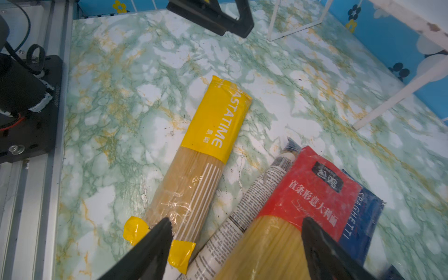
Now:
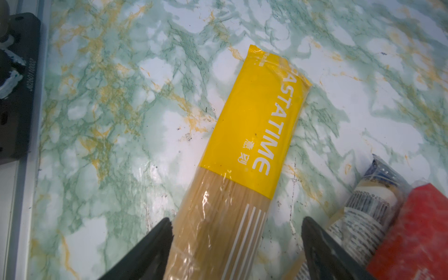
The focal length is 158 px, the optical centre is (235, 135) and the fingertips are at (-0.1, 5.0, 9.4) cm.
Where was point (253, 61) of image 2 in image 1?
[214, 85]
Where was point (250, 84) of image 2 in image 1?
[211, 98]
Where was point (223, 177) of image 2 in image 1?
[194, 150]
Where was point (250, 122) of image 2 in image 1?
[210, 119]
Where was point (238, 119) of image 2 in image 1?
[203, 118]
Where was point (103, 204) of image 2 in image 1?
[112, 178]
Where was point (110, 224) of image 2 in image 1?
[117, 190]
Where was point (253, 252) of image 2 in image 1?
[210, 191]
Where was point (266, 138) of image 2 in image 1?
[220, 128]
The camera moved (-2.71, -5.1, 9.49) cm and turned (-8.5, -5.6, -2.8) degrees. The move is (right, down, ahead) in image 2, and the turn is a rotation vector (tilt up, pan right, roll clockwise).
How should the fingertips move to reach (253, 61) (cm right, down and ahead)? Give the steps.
In image 1: (214, 85)
Lens distortion: small
Without the rotation = (214, 85) rotated by (8.5, 5.6, 2.8) degrees = (232, 58)
Parallax in x = 232 - 253 = -21 px
Pixels from centre = 232 - 235 = -3 px
Depth = (focal length * move right - pixels from centre * move ahead) / parallax = (158 * (-2.71) - (-3) * 9.49) / (-21) = (-428.18 - (-28.47)) / (-21) = -399.71 / (-21) = 19.0 cm
Right of the camera ≈ 2.1 cm
Down from the camera ≈ -8.4 cm
From the fingertips = (right, down, depth) - fingertips = (2.1, -8.4, 19.0) - (-0.1, 5.0, 9.4) = (2.2, -13.4, 9.6) cm
Is that point where the fingertips would close? no
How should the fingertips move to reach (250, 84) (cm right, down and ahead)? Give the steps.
In image 1: (211, 98)
Lens distortion: small
Without the rotation = (211, 98) rotated by (8.5, 5.6, 2.8) degrees = (228, 72)
Parallax in x = 228 - 250 = -22 px
Pixels from centre = 228 - 235 = -7 px
Depth = (focal length * move right - pixels from centre * move ahead) / parallax = (158 * (-2.71) - (-7) * 9.49) / (-22) = (-428.18 - (-66.43)) / (-22) = -361.75 / (-22) = 16.4 cm
Right of the camera ≈ 1.6 cm
Down from the camera ≈ -5.0 cm
From the fingertips = (right, down, depth) - fingertips = (1.6, -5.0, 16.4) - (-0.1, 5.0, 9.4) = (1.7, -10.0, 7.0) cm
Is that point where the fingertips would close? no
